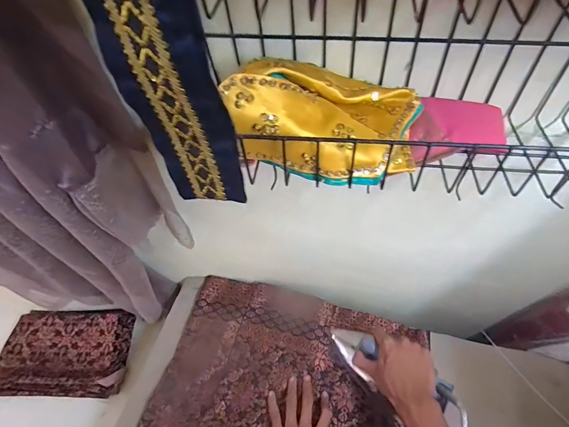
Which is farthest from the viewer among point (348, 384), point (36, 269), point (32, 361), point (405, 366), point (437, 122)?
point (32, 361)

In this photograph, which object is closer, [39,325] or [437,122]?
[437,122]

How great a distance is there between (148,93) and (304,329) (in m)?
0.56

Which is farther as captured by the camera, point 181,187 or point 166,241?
point 166,241

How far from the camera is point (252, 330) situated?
0.65 m

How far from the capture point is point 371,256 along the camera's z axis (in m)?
0.55

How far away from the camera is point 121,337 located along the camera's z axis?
0.77 metres

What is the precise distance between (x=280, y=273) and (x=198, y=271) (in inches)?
13.38

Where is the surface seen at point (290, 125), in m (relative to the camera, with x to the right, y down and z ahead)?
(0.006, -0.064, 0.235)

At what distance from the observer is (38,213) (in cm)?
49.9

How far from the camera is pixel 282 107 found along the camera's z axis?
0.24 m

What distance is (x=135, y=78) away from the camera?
0.18 metres

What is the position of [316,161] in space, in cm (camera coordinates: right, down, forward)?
(2.5, -4.0, 24.4)

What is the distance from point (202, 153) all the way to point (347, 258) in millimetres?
394

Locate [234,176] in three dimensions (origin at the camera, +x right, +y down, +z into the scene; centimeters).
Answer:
(-3.4, -2.7, 23.5)

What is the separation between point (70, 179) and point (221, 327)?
0.40 metres

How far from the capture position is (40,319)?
2.716 feet

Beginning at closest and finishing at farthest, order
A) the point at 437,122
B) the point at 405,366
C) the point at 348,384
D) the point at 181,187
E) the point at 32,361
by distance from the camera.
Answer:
the point at 181,187 → the point at 437,122 → the point at 405,366 → the point at 348,384 → the point at 32,361

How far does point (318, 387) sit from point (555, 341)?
477 millimetres

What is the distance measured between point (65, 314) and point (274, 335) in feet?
1.73

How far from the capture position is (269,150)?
25.9cm

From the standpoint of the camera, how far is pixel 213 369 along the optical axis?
2.010 feet

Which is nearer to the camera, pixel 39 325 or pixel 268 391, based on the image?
pixel 268 391
